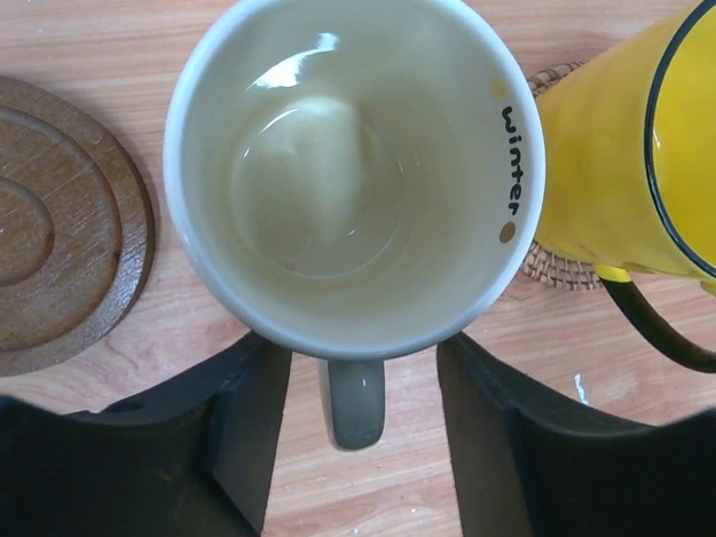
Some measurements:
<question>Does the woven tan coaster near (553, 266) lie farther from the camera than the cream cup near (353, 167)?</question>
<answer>yes</answer>
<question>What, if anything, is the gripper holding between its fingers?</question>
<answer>Nothing, its fingers are open</answer>
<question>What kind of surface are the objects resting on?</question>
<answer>A light wood-grain surface</answer>
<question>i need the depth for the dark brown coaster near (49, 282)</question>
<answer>16.9 centimeters</answer>
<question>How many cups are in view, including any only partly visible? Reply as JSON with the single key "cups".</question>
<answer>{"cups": 2}</answer>
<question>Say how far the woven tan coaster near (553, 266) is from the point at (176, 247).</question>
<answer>17.0 centimeters</answer>
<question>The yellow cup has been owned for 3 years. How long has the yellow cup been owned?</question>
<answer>3 years</answer>
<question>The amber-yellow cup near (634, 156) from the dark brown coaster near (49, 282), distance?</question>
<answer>20.2 centimeters</answer>
